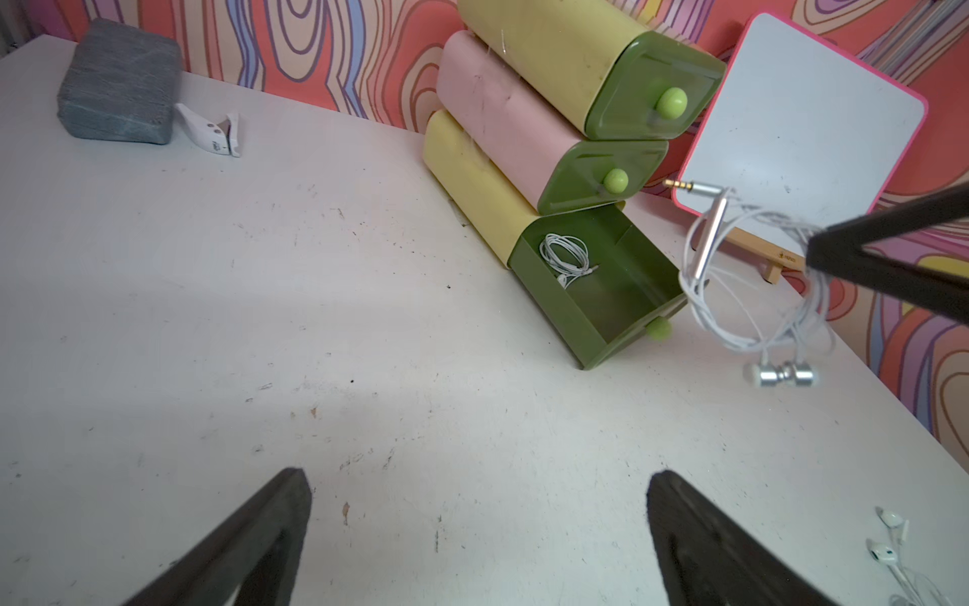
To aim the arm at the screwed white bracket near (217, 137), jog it 10.2 inches left and 2.7 inches up.
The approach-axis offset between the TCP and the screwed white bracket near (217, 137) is 11.5 inches.
